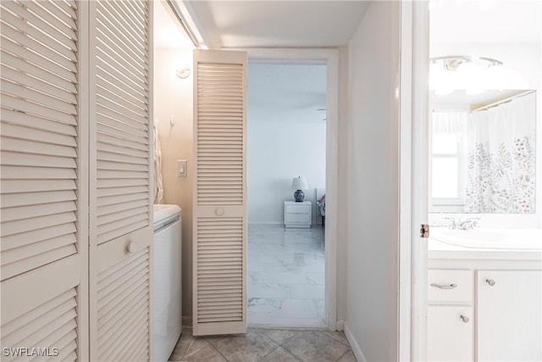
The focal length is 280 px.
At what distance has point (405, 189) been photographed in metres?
1.28

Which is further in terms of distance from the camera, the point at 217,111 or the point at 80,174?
the point at 217,111

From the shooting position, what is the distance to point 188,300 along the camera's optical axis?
2244mm

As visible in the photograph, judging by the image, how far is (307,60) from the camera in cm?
229

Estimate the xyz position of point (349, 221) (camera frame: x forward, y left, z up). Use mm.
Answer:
(2160, -614, -319)

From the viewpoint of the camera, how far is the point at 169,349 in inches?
71.2

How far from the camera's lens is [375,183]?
1591 millimetres

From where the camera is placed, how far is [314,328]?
221 centimetres

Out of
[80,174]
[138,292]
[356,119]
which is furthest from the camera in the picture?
[356,119]

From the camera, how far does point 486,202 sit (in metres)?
2.10

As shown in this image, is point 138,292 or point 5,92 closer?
point 5,92

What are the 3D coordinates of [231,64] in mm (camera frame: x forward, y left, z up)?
(2043, 292, 867)

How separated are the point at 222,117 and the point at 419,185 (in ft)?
4.57

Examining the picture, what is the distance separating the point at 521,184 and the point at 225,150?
2.22 metres

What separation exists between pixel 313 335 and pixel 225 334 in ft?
2.21

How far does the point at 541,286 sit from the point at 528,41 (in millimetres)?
1700

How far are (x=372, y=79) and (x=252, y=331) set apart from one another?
2.01m

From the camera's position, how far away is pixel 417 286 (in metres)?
1.27

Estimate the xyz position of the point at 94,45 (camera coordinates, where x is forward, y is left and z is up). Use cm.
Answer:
(81, 52, 40)

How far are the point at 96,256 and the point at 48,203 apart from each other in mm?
253

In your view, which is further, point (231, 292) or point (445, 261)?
point (231, 292)

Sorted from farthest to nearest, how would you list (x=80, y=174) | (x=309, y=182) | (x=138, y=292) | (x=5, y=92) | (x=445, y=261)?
(x=309, y=182) > (x=445, y=261) > (x=138, y=292) > (x=80, y=174) > (x=5, y=92)

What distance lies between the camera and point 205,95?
2.03 meters
